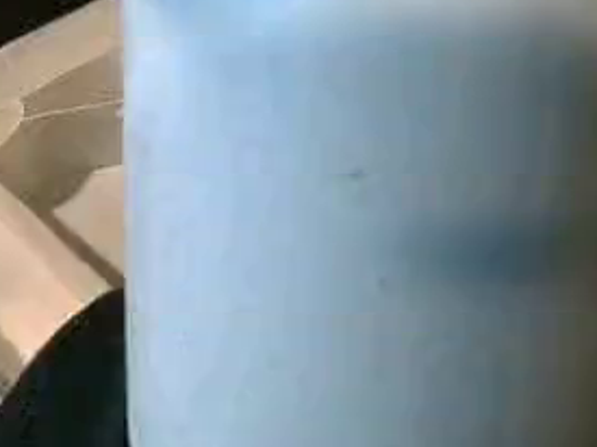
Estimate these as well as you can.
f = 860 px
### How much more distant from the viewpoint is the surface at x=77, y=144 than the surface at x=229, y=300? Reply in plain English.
That's about 37.8 centimeters.

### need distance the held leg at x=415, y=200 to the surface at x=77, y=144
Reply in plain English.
Just about 40.3 centimeters.

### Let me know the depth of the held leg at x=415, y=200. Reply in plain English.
5.9 centimeters or so.

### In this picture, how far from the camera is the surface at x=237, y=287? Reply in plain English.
Roughly 6.3 centimeters from the viewpoint.

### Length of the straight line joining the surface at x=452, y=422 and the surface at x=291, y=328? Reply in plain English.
Best guess: 1.4 centimeters.

